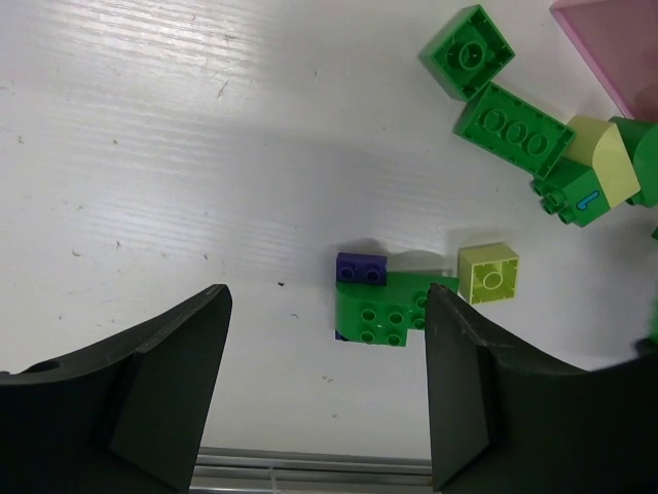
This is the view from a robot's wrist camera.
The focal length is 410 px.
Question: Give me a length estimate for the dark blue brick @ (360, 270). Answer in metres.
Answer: 0.031 metres

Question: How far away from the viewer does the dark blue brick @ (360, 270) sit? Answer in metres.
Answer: 0.252 metres

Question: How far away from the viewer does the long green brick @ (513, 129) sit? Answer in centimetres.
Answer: 23.1 centimetres

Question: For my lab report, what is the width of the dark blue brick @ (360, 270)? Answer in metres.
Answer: 0.018 metres

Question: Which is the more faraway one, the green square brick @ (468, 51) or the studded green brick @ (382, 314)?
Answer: the studded green brick

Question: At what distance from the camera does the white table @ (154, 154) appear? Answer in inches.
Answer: 8.7 inches

